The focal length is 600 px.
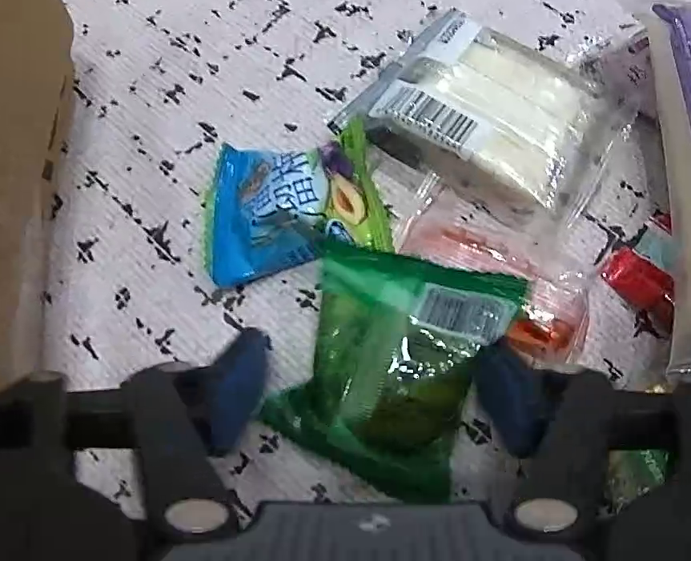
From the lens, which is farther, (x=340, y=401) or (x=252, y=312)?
(x=252, y=312)

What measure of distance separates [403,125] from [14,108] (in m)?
0.113

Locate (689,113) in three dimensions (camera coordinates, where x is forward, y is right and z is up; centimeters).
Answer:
(14.0, 9.5, 4.4)

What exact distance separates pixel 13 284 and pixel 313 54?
0.127 metres

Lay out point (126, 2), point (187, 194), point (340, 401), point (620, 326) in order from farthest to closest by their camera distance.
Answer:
point (126, 2) > point (187, 194) > point (620, 326) > point (340, 401)

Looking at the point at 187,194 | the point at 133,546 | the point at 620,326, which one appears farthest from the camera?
the point at 187,194

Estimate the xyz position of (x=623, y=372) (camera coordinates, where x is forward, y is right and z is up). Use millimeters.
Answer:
(154, 77, -28)

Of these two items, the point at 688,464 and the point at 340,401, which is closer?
the point at 688,464

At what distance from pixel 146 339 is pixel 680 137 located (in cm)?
16.2

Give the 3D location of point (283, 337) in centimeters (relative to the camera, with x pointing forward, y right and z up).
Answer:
(16.3, -1.7, -1.6)

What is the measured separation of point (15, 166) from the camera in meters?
0.144

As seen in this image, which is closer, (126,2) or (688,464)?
(688,464)

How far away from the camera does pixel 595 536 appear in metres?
0.060

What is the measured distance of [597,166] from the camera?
0.589 ft

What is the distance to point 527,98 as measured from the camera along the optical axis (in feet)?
0.555

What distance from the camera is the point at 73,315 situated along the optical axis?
0.168 meters

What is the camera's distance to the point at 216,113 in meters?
0.192

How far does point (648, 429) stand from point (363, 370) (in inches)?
2.55

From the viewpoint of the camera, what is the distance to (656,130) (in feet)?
0.606

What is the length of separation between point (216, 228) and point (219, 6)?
100 mm

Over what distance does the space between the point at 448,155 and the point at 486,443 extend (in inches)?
3.22

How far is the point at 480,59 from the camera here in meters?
0.173

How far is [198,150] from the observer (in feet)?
0.611
